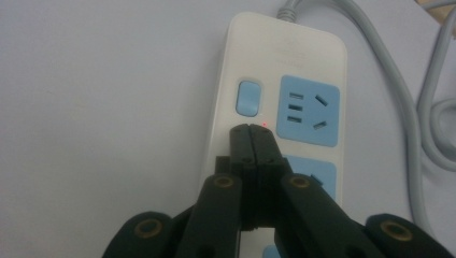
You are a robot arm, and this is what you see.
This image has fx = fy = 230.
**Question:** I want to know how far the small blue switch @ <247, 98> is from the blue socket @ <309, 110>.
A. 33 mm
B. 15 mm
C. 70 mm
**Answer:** A.

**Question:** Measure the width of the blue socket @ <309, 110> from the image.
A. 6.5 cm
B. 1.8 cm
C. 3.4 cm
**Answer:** C.

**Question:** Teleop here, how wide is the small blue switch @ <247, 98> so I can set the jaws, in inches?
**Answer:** 0.5 in.

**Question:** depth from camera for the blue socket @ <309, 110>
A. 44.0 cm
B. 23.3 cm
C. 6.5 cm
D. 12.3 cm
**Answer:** D.

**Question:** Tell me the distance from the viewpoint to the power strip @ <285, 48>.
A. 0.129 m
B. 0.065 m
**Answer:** A.

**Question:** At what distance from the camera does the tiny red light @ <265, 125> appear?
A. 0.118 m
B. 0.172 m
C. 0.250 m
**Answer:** A.

